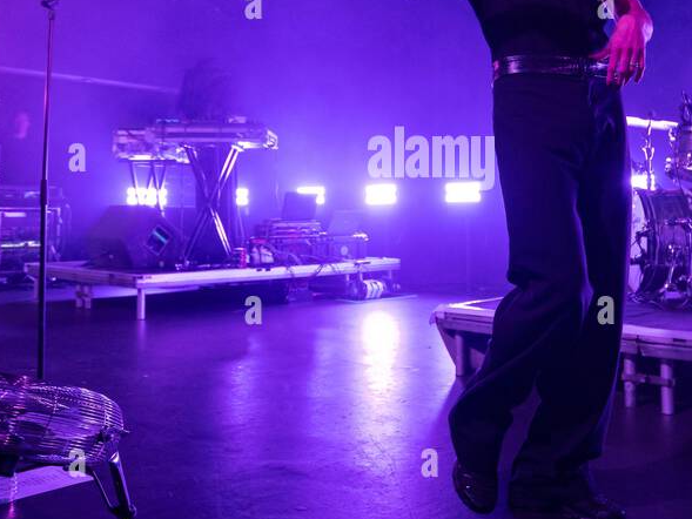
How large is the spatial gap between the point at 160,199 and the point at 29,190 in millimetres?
1971

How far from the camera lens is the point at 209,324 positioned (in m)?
7.15

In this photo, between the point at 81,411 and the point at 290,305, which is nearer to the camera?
the point at 81,411

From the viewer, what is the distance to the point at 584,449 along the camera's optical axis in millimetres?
2279

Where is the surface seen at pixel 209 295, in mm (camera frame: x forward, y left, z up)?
(9275, 1599, -410)

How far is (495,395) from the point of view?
2276 millimetres

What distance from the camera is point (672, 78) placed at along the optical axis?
27.3 ft

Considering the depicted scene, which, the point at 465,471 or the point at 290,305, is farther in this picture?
the point at 290,305

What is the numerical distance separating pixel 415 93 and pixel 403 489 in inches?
383

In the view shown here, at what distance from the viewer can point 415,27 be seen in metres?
11.7

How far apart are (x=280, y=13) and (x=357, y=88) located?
7.21 ft

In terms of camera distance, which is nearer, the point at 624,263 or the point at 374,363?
the point at 624,263

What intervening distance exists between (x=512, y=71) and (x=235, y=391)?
2.76 meters

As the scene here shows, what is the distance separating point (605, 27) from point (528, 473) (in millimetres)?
1456

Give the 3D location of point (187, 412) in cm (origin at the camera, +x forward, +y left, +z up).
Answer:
(390, 77, -76)

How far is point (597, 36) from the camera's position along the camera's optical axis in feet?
7.24

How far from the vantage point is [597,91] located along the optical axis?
2178 mm

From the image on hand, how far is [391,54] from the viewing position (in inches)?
476

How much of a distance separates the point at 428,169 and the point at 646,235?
22.0 feet

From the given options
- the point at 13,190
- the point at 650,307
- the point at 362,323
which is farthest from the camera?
the point at 13,190

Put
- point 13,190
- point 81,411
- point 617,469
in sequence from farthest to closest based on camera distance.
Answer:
point 13,190, point 617,469, point 81,411

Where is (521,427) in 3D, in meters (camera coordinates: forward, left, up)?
(3.53, -0.85, -0.80)

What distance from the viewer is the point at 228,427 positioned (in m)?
3.59
